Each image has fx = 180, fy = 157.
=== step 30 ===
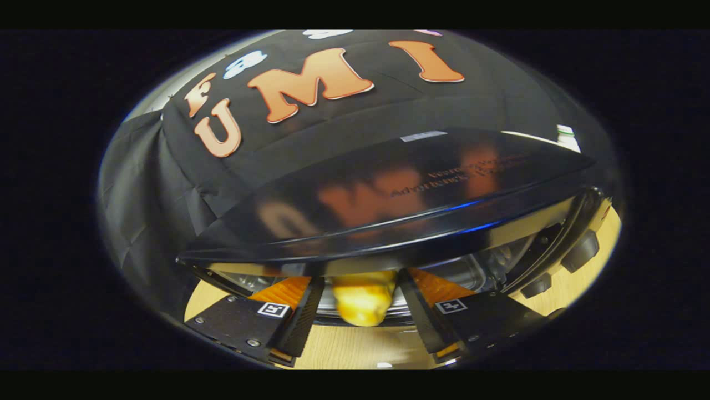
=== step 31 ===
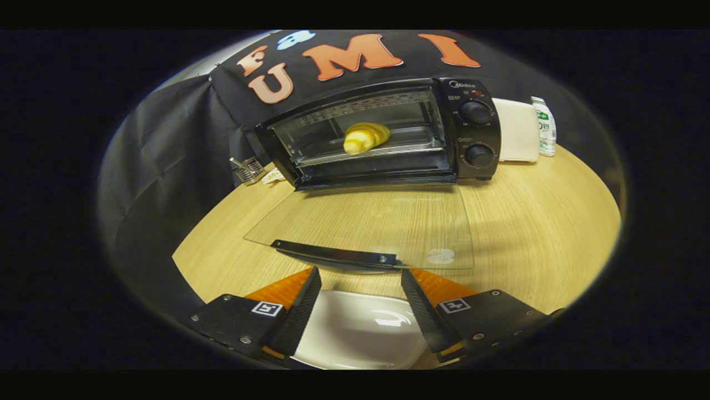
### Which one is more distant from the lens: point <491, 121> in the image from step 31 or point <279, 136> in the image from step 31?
point <279, 136> in the image from step 31

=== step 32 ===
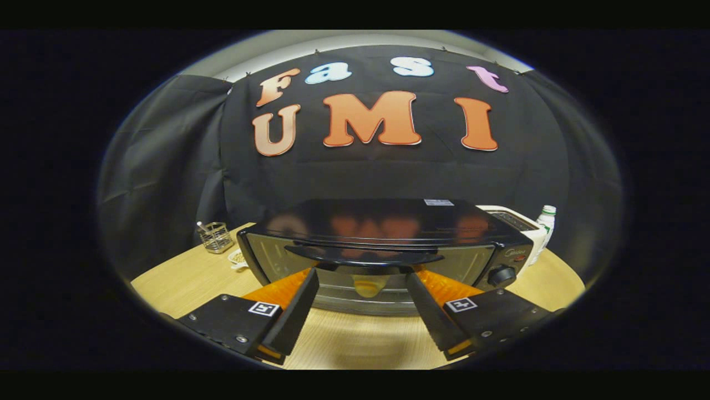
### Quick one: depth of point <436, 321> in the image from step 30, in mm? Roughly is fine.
60

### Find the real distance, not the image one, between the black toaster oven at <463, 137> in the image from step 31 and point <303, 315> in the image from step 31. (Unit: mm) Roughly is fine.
267

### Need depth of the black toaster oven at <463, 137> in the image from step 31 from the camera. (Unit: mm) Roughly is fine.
188

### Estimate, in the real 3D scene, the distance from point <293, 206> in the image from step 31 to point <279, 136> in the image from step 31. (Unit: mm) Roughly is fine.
160

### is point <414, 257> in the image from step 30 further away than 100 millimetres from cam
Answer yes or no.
no

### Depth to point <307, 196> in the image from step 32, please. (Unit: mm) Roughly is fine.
739

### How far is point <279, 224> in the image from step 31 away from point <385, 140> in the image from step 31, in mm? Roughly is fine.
256

